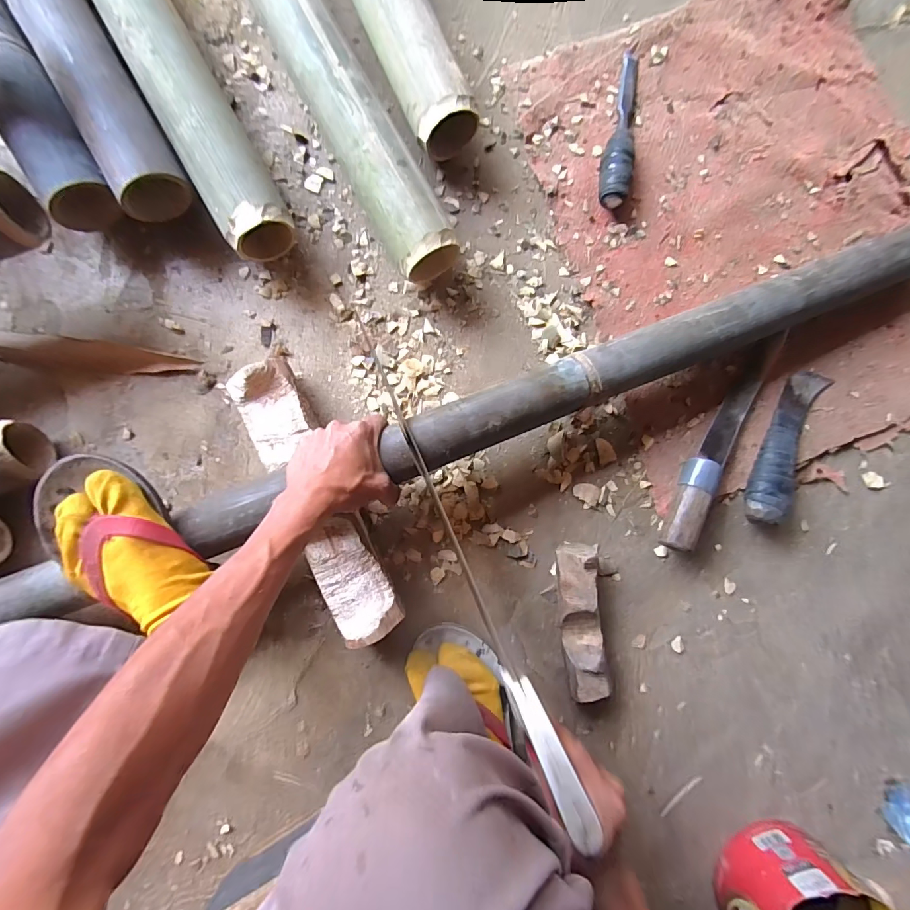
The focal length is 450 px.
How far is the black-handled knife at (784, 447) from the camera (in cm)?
53.5
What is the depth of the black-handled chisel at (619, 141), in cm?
53.1
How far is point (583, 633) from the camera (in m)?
0.490
